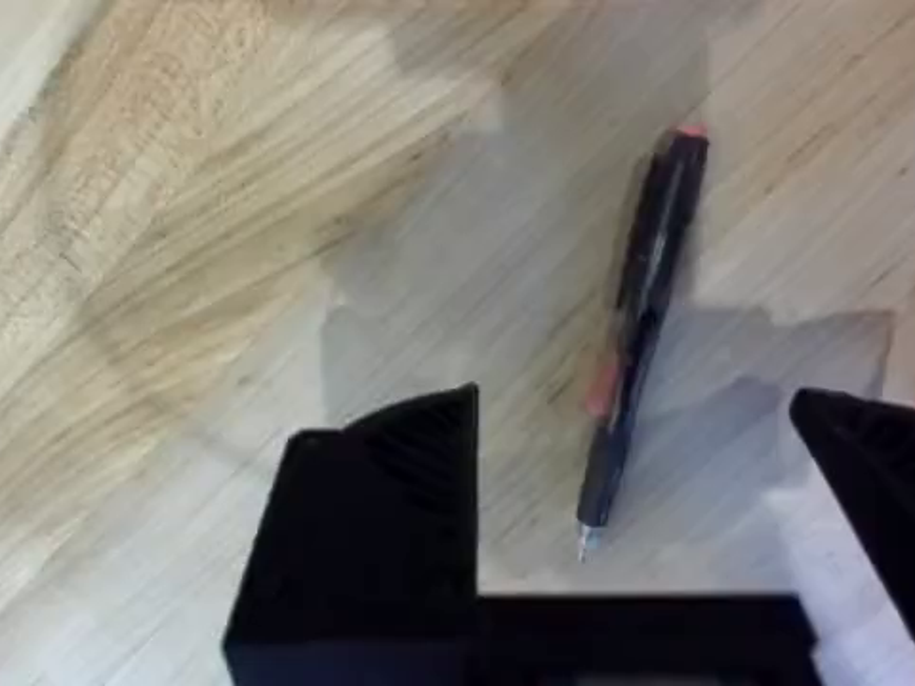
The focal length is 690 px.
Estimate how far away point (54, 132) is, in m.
0.201
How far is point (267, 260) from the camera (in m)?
0.213
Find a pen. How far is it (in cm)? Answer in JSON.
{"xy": [679, 161], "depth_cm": 19.6}
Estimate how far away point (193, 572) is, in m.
0.248
